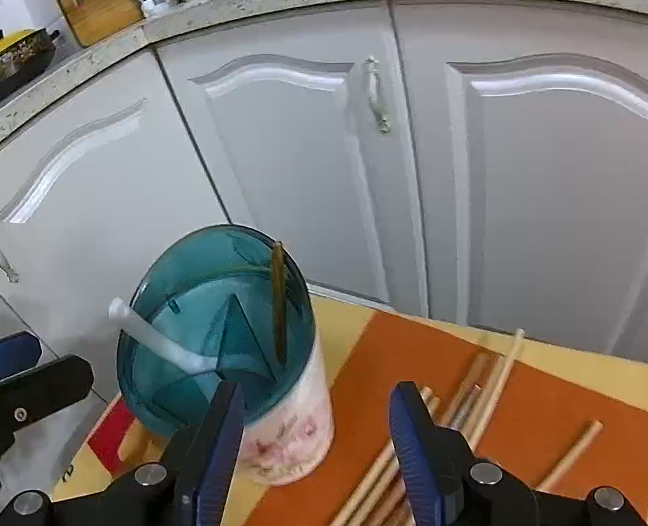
Point [86, 444] or point [71, 151]: which one is nearer the camera? Point [86, 444]
What's the distance from my viewpoint to point [533, 148]? 0.465 metres
Give me the depth of point [169, 369]. 0.250 metres
Along the viewing direction, how far away is point [387, 206]? 0.667 metres
